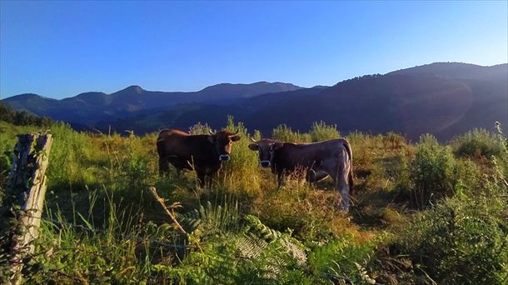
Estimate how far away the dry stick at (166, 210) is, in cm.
289.2
